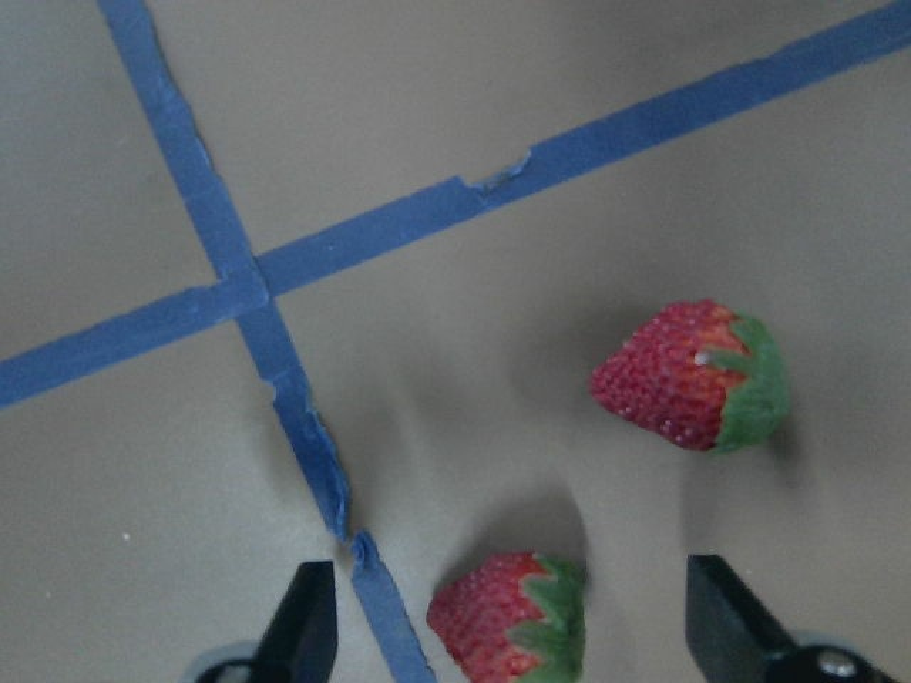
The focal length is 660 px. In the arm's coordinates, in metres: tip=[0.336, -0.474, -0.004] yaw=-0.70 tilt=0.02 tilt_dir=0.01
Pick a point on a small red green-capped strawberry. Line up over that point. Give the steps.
Small red green-capped strawberry: pixel (698, 377)
Going straight down, the gripper lands at: (507, 581)
Gap right in the image ≈ 0.036 m
Gap up in the image ≈ 0.052 m
Image right, in the arm's axes = (cos(yaw), sin(yaw)) = (cos(-0.70), sin(-0.70)) = (0.765, -0.644)
Image up, in the arm's axes = (-sin(yaw), cos(yaw)) = (0.644, 0.765)
Move = gap right × image right + gap up × image up = 0.036 × (0.765, -0.644) + 0.052 × (0.644, 0.765) = (0.061, 0.017) m
Goal = tip + move = (0.336, -0.474) + (0.061, 0.017) = (0.397, -0.457) m
Distance to move = √(0.061² + 0.017²) = 0.063 m
Lined up already (within 0.02 m)? 0.063 ≥ 0.02, so no
